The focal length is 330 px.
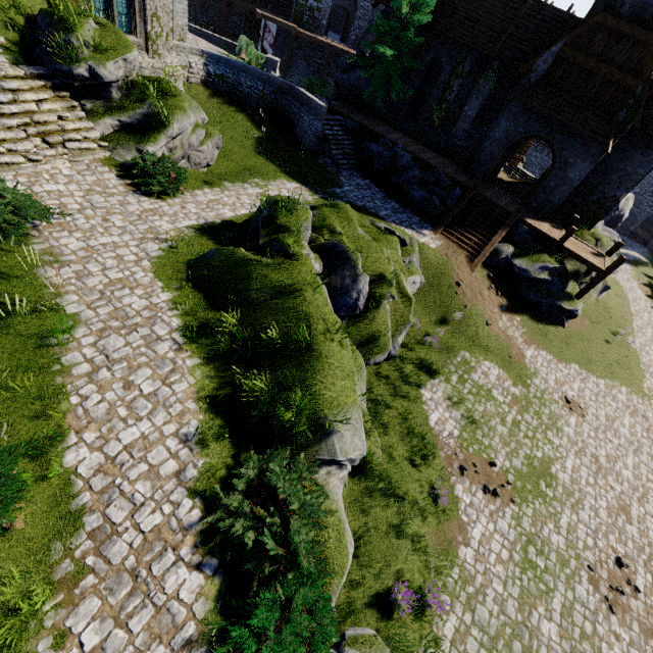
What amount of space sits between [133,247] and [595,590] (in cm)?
1788

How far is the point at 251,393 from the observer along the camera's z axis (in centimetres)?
793

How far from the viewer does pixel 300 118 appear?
21.2m

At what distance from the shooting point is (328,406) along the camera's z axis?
25.2 ft

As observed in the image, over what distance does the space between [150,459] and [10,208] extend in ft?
23.0

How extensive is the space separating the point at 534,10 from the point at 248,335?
27.7 m

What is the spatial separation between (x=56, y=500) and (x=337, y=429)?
5.15 metres

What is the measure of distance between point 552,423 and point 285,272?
13965mm

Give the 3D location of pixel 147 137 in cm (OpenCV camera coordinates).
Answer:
(-680, -719, 1240)

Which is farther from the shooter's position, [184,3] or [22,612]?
[184,3]

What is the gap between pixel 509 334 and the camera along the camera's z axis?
60.1ft

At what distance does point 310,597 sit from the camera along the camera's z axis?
5828 mm

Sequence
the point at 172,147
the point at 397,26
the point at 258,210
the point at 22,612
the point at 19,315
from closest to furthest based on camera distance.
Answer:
the point at 22,612
the point at 19,315
the point at 258,210
the point at 172,147
the point at 397,26

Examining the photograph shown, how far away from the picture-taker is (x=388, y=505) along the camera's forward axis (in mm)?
9500

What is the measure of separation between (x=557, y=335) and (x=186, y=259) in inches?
835

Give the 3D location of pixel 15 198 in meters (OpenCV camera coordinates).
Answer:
(-7.84, -3.23, 8.23)

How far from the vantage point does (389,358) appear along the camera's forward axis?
13.6 metres

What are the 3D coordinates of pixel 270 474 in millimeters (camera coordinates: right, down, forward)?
(-1116, 2979, 6551)

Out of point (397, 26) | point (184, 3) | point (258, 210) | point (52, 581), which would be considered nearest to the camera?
point (52, 581)

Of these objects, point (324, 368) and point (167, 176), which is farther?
point (167, 176)

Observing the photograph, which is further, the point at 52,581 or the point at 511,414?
the point at 511,414

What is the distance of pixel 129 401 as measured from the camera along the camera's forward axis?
6723 millimetres

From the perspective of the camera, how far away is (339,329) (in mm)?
8828
